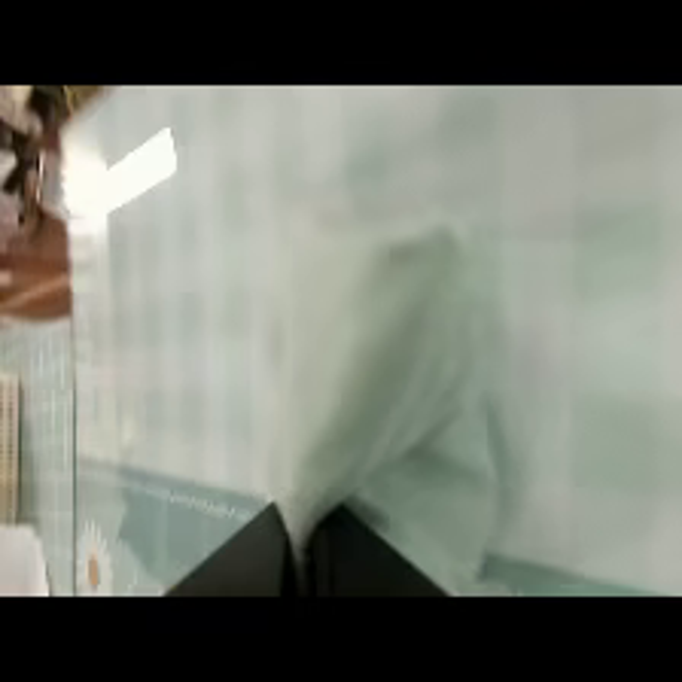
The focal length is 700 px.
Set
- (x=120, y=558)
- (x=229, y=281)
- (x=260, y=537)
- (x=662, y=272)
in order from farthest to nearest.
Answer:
(x=120, y=558)
(x=229, y=281)
(x=662, y=272)
(x=260, y=537)

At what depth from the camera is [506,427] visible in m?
0.334

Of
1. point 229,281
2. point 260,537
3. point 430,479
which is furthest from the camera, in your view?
point 229,281

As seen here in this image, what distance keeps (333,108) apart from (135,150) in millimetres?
309

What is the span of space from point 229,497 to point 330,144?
279 mm

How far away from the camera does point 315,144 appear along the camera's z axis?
43.3 centimetres

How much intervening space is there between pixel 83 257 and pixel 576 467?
630 millimetres

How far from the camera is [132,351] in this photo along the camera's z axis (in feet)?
2.274

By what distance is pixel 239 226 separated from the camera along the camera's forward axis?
1.698 feet

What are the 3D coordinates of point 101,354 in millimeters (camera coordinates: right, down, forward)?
(-210, -27, 758)

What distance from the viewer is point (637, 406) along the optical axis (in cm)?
28.4

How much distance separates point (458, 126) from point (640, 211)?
10.5 centimetres

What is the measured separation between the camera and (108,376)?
0.748 m

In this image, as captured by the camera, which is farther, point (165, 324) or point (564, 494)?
point (165, 324)

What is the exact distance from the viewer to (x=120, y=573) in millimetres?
738

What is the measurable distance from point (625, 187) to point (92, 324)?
0.616 m

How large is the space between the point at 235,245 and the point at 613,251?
0.301m

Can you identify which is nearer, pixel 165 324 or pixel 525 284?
pixel 525 284

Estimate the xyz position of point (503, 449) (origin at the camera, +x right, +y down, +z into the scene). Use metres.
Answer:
(0.100, 0.033, 0.336)

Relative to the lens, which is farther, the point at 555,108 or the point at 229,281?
the point at 229,281

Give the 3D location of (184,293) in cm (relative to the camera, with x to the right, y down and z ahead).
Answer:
(-9.5, -7.4, 59.7)

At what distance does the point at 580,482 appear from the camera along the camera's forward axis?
307mm

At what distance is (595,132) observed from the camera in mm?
283
